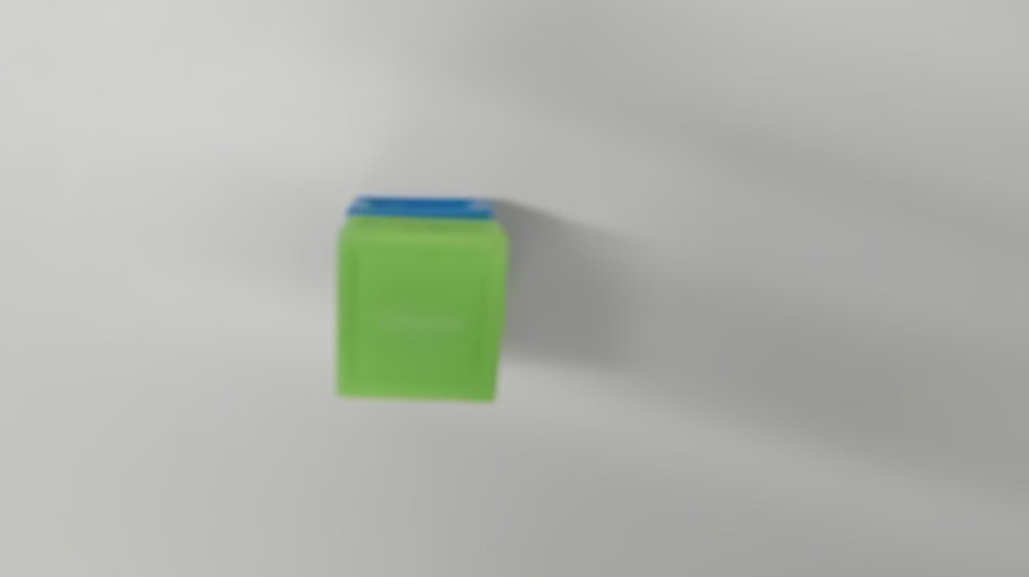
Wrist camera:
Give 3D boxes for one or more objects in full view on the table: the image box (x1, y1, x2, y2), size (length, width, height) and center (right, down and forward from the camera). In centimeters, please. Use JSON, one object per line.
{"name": "green and blue box", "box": [338, 197, 508, 399], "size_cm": [5.8, 5.3, 10.6], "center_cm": [-3.4, -0.2, 36.7]}

